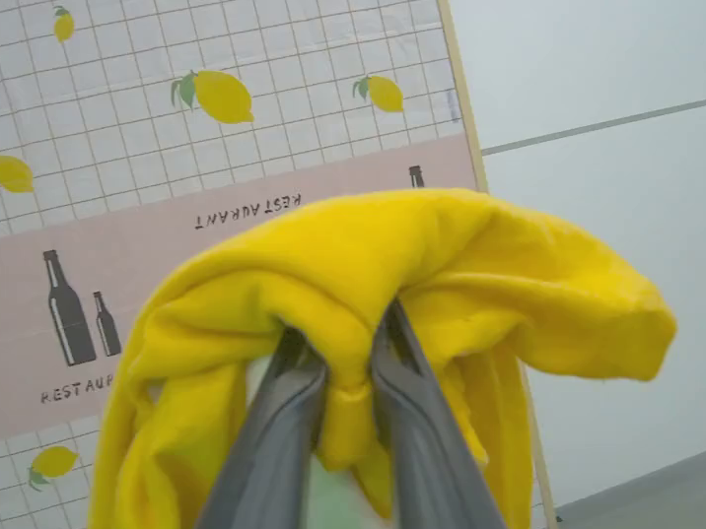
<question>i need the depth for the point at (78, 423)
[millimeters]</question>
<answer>742 mm.</answer>
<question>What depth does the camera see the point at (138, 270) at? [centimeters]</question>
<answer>75.3 cm.</answer>
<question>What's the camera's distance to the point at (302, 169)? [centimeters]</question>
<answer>80.0 cm.</answer>
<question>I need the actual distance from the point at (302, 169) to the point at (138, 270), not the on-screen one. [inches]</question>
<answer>12.2 in.</answer>
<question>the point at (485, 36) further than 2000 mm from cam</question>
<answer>No.</answer>
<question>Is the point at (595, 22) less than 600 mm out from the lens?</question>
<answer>No.</answer>
